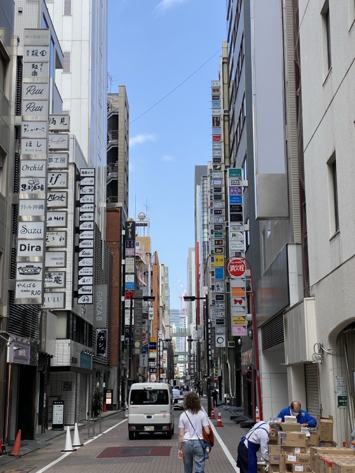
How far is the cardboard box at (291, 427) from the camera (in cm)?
1221.9
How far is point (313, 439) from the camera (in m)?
12.070
